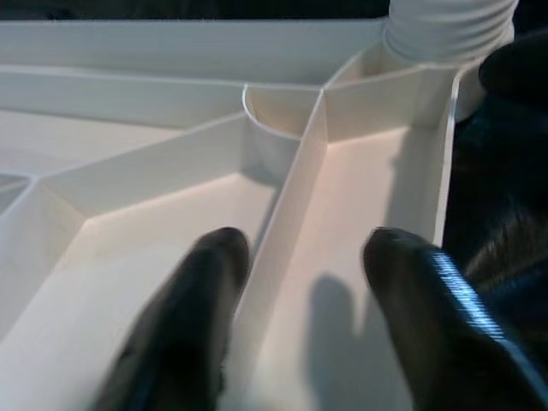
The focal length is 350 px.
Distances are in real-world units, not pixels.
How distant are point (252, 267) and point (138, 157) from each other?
84mm

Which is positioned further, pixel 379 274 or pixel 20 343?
pixel 20 343

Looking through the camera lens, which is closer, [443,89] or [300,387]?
[300,387]

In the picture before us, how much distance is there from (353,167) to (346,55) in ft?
0.221

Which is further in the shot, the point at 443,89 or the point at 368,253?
the point at 443,89

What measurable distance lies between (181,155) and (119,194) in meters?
0.038

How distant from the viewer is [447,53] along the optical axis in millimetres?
149

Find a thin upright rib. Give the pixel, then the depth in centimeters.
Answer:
[290,197], 13.2 centimeters

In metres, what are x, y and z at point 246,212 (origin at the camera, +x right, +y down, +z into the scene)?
(-0.014, 0.004, 0.154)

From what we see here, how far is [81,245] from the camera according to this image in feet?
0.541

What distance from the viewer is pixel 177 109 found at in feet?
0.617

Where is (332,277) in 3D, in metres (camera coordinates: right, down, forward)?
(0.020, 0.026, 0.122)

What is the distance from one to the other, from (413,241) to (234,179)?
0.341ft

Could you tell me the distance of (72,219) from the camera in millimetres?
170

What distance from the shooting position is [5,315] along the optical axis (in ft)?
0.452

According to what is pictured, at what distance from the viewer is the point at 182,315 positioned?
2.50 inches

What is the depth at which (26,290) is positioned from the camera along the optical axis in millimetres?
146

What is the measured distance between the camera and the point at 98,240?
0.540 feet
